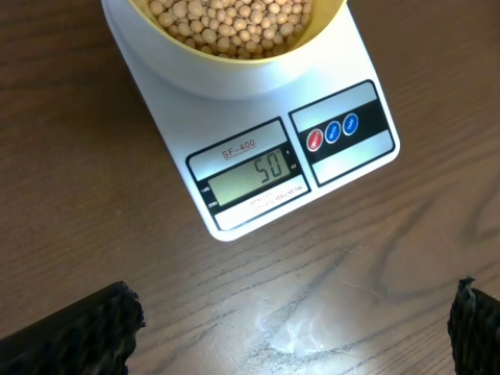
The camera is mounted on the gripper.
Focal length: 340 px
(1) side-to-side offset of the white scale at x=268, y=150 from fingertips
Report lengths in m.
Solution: About 0.019 meters to the left.
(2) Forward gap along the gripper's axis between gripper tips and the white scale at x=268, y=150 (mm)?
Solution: 141 millimeters.
